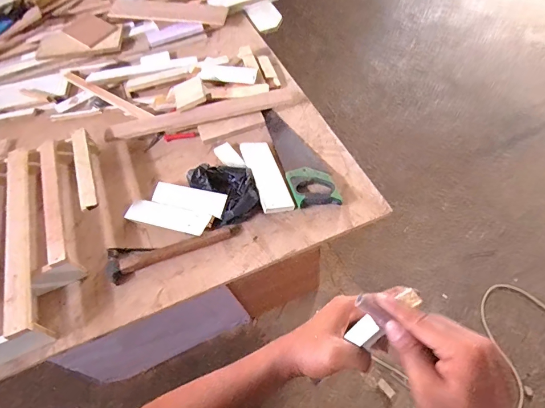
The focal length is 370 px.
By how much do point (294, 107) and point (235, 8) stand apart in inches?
22.82

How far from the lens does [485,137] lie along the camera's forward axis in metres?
1.877

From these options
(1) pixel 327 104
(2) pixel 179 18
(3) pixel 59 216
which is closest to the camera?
(3) pixel 59 216

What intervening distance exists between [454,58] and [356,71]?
55.2 cm

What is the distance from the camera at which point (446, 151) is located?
1.884 metres

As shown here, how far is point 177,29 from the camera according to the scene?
4.615 ft

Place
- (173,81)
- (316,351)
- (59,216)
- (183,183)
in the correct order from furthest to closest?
(173,81) → (183,183) → (59,216) → (316,351)

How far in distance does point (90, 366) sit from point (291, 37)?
2038 mm

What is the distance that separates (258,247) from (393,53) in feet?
6.058

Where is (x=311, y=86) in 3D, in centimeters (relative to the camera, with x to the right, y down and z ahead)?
(22.6, -68.2, 213.2)

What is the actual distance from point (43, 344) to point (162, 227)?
0.357m

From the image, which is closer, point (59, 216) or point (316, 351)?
point (316, 351)

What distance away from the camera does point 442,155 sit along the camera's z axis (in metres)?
1.879

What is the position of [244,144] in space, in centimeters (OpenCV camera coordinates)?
(-8.0, -17.2, 106.0)

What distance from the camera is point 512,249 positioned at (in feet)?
5.016

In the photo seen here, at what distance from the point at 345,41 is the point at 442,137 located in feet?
2.912

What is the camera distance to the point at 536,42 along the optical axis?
2083 mm

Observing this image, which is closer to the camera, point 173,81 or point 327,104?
point 173,81

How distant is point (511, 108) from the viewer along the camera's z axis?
1.914 m

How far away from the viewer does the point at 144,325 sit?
1255mm

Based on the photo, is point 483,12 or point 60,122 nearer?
point 60,122

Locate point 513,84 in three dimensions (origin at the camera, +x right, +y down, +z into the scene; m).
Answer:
(1.291, -0.640, 1.972)

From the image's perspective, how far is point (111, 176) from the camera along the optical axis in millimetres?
1041
